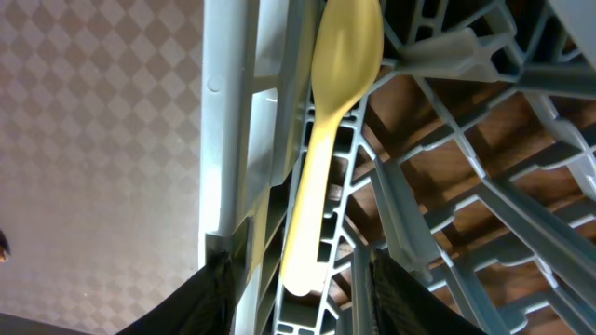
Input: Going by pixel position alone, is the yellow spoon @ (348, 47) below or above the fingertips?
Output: above
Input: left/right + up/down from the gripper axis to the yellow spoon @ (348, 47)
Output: 0.9 in right / 2.5 in up
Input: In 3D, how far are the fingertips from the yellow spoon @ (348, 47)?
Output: about 3.6 in
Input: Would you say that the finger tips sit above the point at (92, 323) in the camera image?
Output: yes
